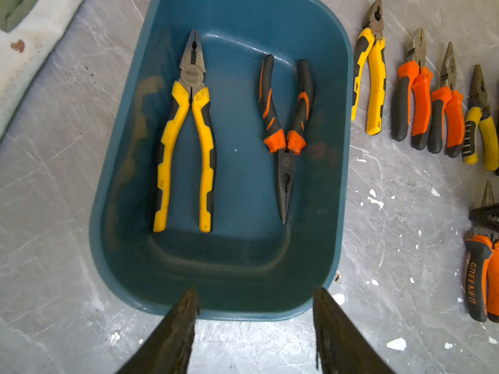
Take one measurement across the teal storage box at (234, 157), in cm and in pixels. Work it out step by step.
True span ≈ 16.5 cm
Endpoints: (108, 147), (347, 166)
Span in the image = √((347 − 108)² + (166 − 147)²) = 240 px
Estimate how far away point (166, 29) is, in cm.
16.5
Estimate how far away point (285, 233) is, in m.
0.211
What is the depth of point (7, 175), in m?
0.162
